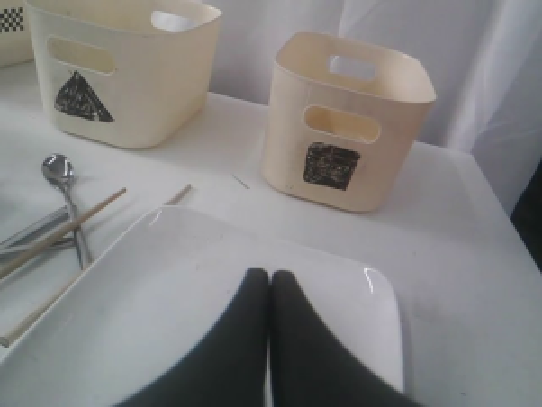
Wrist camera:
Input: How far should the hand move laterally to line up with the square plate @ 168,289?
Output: 7.8 centimetres to the left
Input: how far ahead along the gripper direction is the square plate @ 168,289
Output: ~18.6 centimetres
